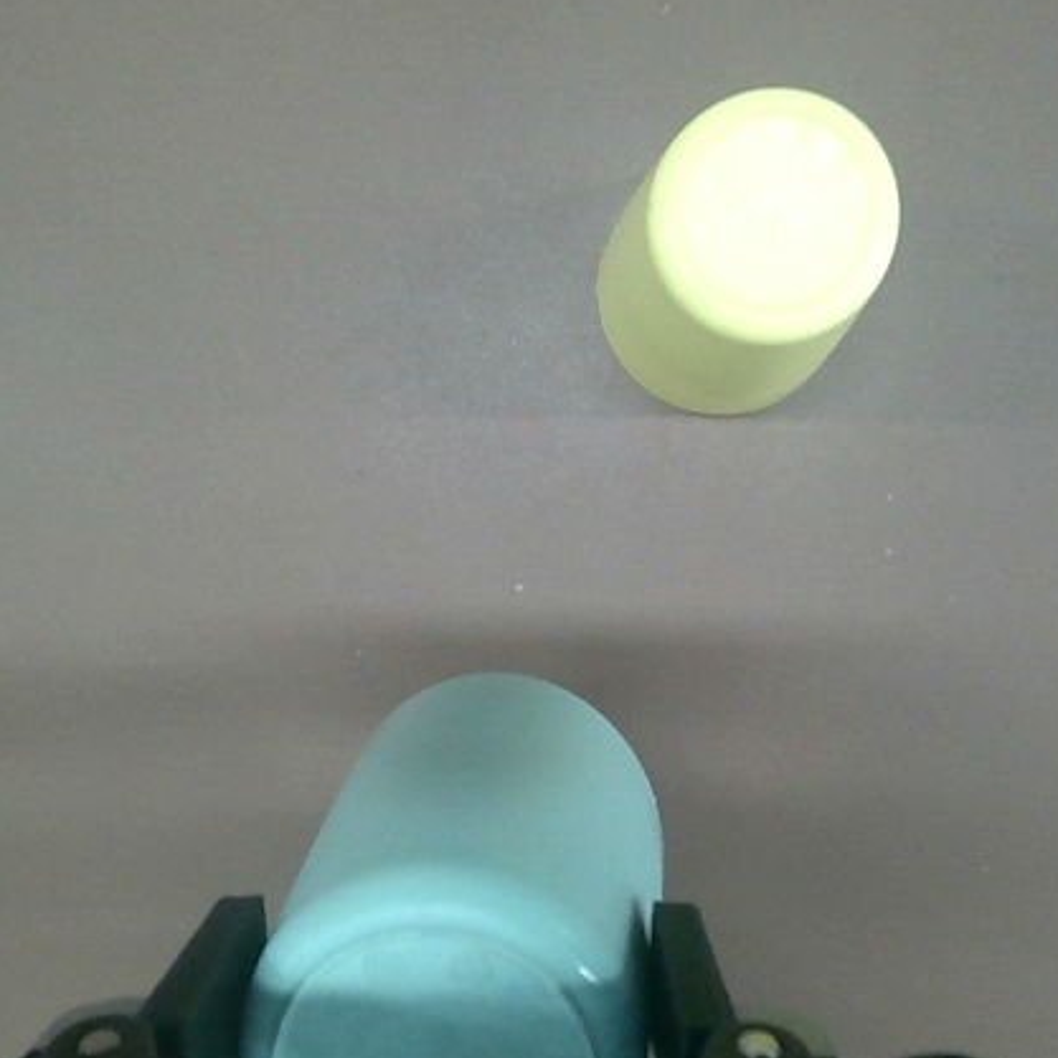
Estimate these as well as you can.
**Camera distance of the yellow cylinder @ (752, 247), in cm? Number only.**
21.9

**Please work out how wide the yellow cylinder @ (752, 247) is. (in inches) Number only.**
2.2

